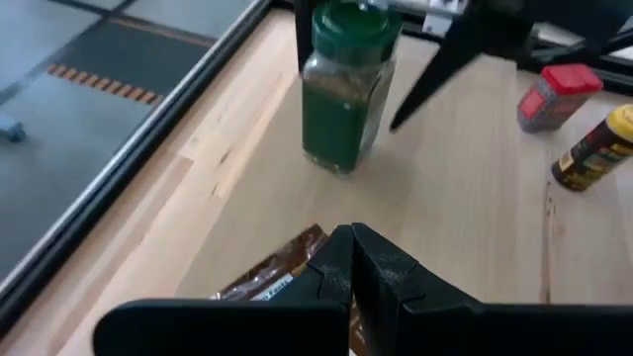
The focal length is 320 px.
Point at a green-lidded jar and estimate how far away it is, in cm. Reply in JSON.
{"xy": [348, 69], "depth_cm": 15.9}
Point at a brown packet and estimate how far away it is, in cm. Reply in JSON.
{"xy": [260, 283], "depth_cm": 18.7}
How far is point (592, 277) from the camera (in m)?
0.35
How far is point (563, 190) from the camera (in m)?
0.41
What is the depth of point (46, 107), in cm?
151.1
